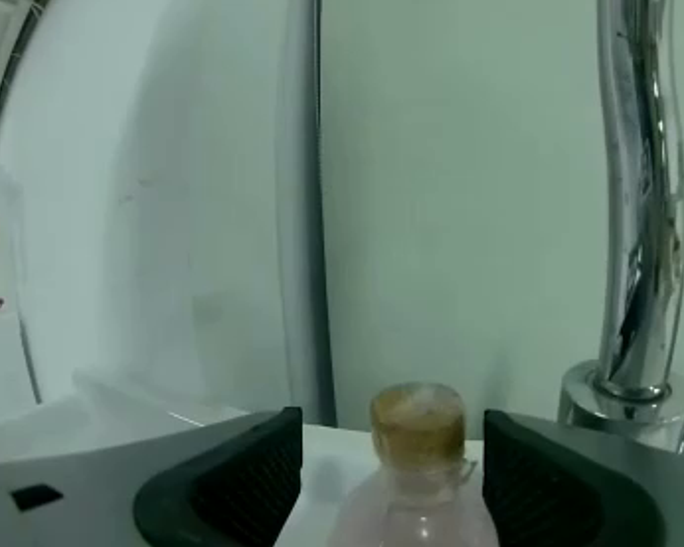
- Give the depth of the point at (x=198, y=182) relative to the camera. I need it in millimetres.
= 236
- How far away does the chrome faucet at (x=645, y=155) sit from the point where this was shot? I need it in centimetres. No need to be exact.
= 5
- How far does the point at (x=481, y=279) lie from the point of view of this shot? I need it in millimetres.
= 281
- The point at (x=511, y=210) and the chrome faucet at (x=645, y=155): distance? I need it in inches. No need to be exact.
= 9
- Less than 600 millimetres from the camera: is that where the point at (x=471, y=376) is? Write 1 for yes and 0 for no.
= 1
